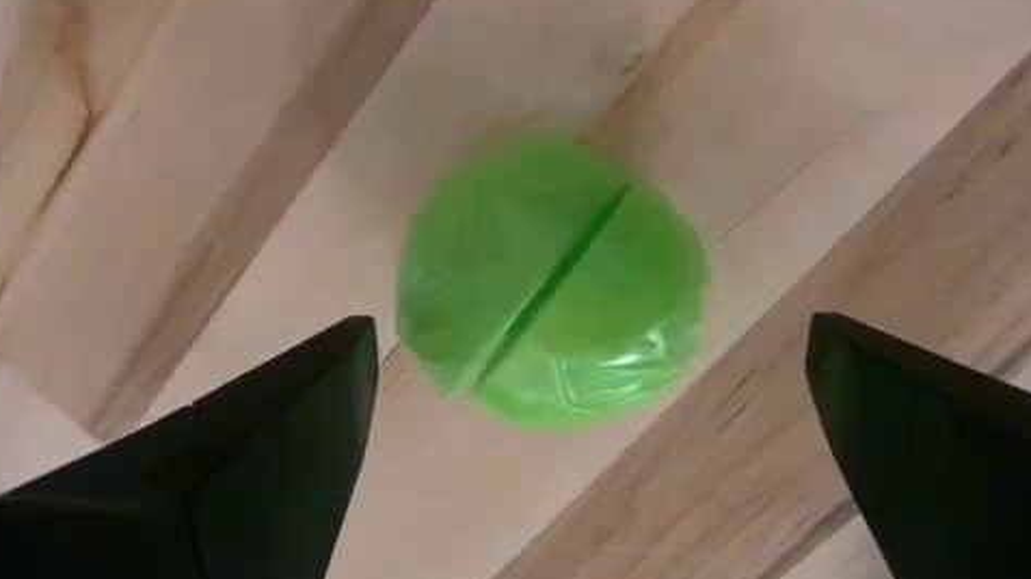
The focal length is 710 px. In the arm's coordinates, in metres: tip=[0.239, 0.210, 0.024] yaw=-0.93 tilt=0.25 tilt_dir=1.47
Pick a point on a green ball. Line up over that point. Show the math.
Green ball: pixel (576, 279)
Going straight down, the gripper lands at: (617, 283)
Offset right in the picture ≈ -0.003 m
Offset up in the picture ≈ 0.012 m
Picture right, in the arm's axes = (cos(yaw), sin(yaw)) = (cos(-0.93), sin(-0.93)) = (0.598, -0.802)
Picture up, in the arm's axes = (-sin(yaw), cos(yaw)) = (0.802, 0.598)
Move = offset right × picture right + offset up × picture up = -0.003 × (0.598, -0.802) + 0.012 × (0.802, 0.598) = (0.008, 0.010) m
Goal = tip + move = (0.239, 0.210) + (0.008, 0.010) = (0.247, 0.220) m
Length of the move = √(0.008² + 0.010²) = 0.013 m
Lined up already (within 0.02 m)? 0.013 < 0.02, so yes
